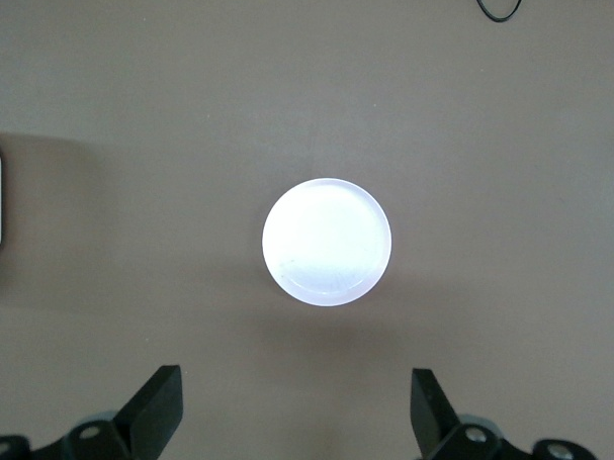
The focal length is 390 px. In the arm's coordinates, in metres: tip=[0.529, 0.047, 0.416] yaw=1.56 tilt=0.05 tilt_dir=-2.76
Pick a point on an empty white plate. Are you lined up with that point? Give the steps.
Empty white plate: at (326, 243)
Going straight down, the gripper lands at: (321, 255)
Error right in the image ≈ 0.008 m
Error up in the image ≈ 0.019 m
Image right, in the arm's axes = (cos(yaw), sin(yaw)) = (cos(1.56), sin(1.56)) = (0.011, 1.000)
Image up, in the arm's axes = (-sin(yaw), cos(yaw)) = (-1.000, 0.011)
Move = error right × image right + error up × image up = 0.008 × (0.011, 1.000) + 0.019 × (-1.000, 0.011) = (-0.019, 0.008) m
Target = tip + move = (0.529, 0.047) + (-0.019, 0.008) = (0.510, 0.055) m
Distance to move = √((-0.019)² + 0.008²) = 0.021 m
Lined up (within 0.02 m)? 0.021 ≥ 0.02, so no
